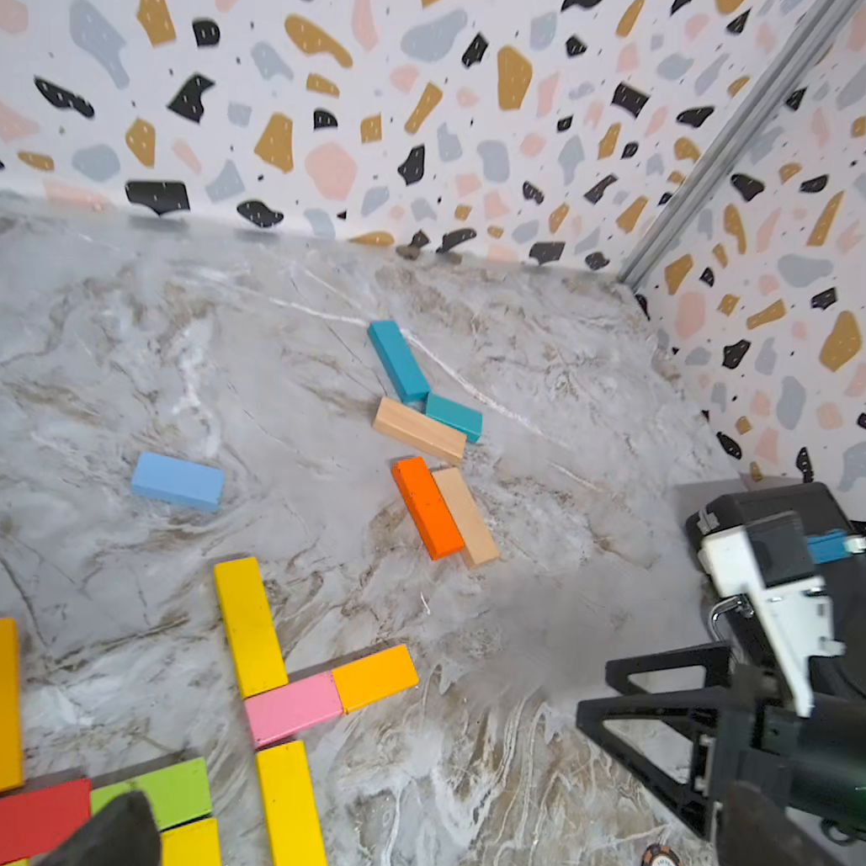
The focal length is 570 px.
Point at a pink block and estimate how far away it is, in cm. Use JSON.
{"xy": [305, 702], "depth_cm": 37.6}
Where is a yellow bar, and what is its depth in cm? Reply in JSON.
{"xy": [284, 762], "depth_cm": 35.5}
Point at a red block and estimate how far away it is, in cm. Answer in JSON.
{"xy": [8, 828], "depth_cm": 29.2}
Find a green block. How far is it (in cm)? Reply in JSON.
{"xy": [177, 786], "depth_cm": 32.8}
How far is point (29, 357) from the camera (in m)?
0.43
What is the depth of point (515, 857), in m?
0.40
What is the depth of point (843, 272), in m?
0.66
